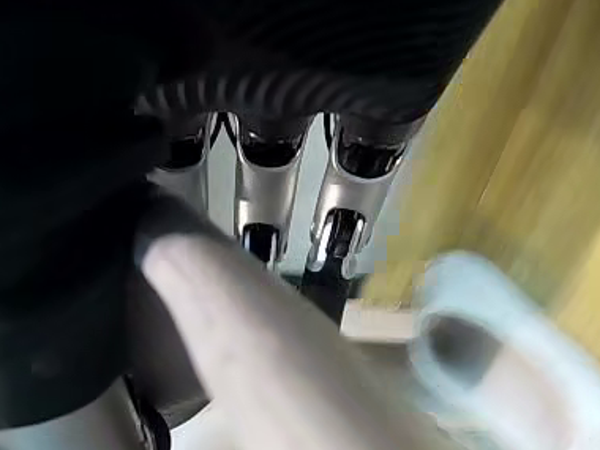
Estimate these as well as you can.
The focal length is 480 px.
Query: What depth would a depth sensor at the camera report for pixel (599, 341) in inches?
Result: 13.8
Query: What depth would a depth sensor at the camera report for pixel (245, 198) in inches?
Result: 5.4
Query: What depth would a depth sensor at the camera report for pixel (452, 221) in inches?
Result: 20.5
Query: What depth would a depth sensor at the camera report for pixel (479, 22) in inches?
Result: 2.8
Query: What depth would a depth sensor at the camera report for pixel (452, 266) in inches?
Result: 19.4
